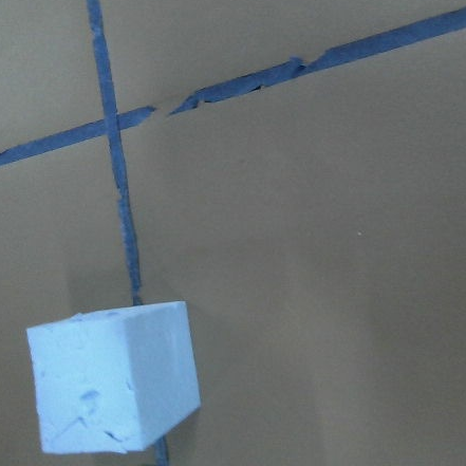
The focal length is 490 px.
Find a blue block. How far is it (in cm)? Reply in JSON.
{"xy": [117, 384], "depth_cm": 22.8}
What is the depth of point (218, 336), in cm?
27.9
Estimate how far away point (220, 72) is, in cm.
28.3
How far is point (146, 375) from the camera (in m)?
0.238
